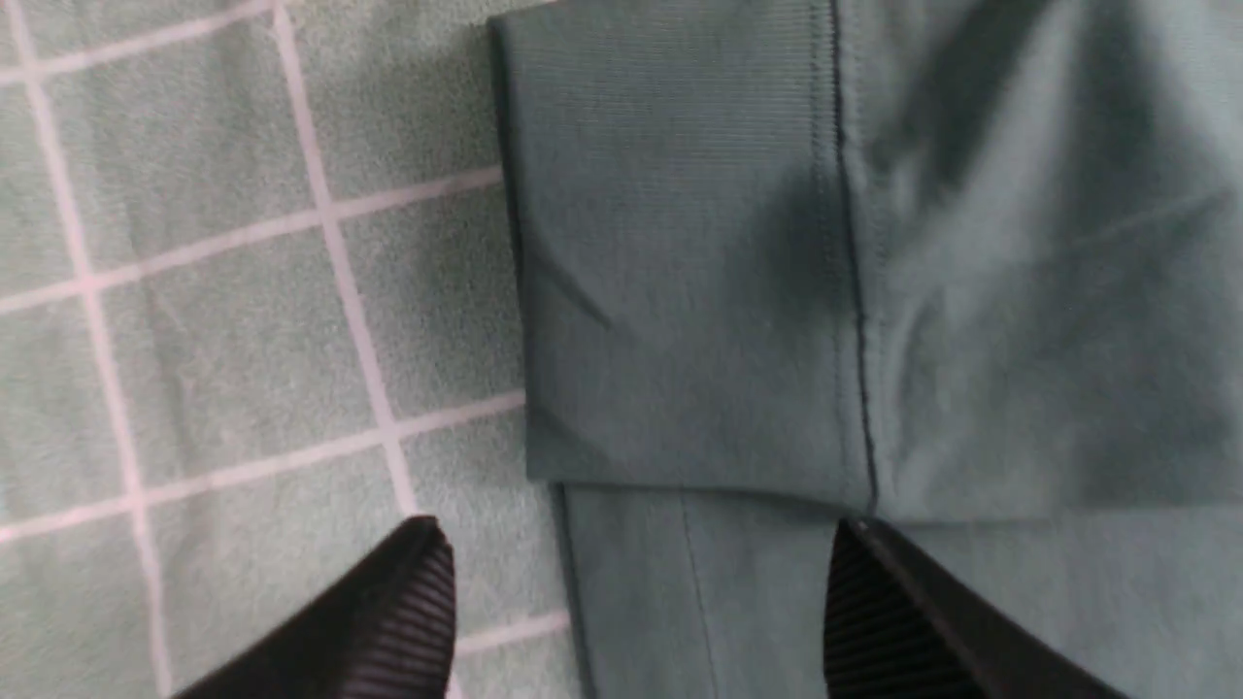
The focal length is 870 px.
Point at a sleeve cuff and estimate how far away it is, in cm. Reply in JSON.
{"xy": [679, 291], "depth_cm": 15.2}
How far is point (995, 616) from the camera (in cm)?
8.8
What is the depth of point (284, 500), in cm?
15.3
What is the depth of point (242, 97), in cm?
15.6
